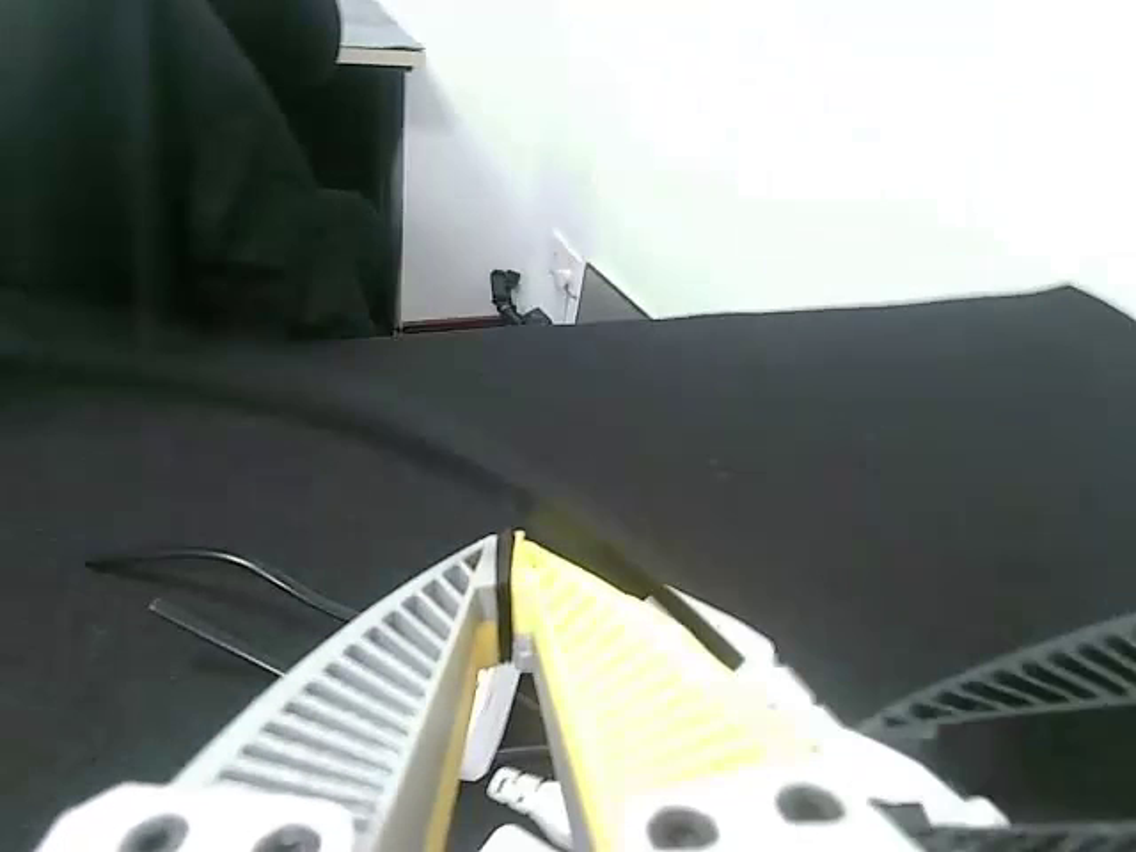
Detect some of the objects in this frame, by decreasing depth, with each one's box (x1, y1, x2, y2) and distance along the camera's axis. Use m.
black cable: [0, 339, 744, 669]; 0.445 m
black cable: [87, 547, 359, 623]; 0.322 m
thin metal rod: [149, 598, 286, 676]; 0.300 m
white cable connector: [486, 767, 572, 848]; 0.249 m

